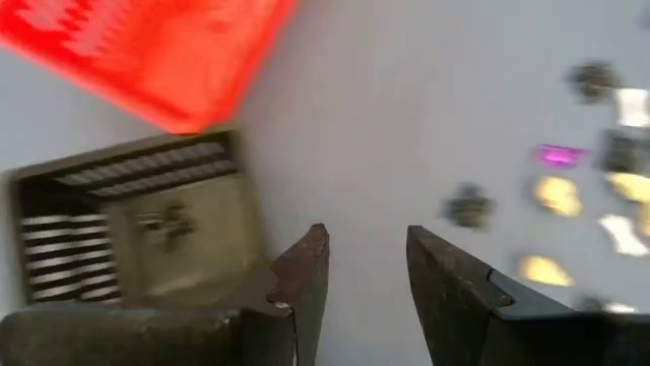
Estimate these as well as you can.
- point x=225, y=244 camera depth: 0.20 m
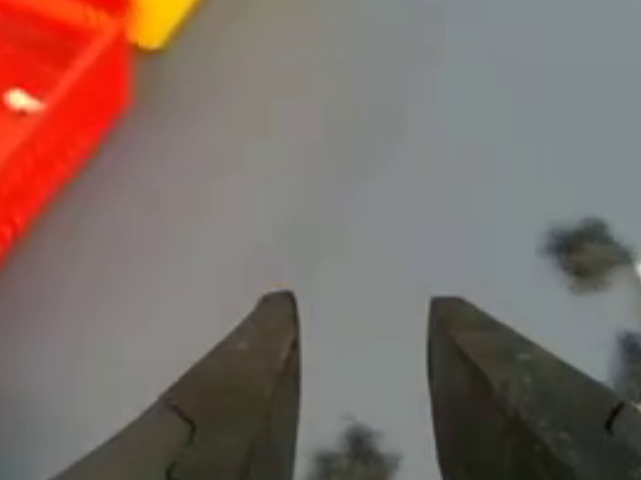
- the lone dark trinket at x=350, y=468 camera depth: 0.27 m
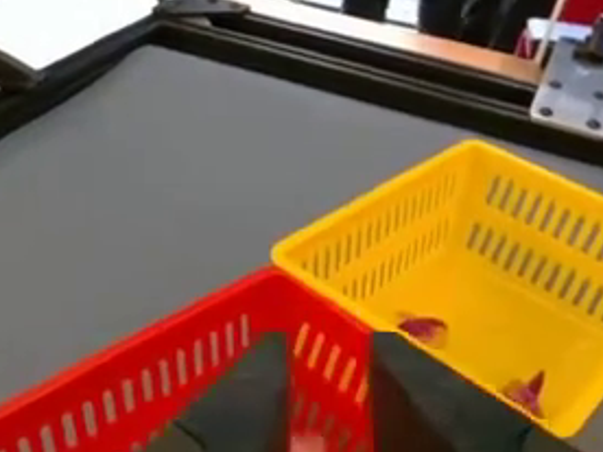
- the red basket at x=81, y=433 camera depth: 0.20 m
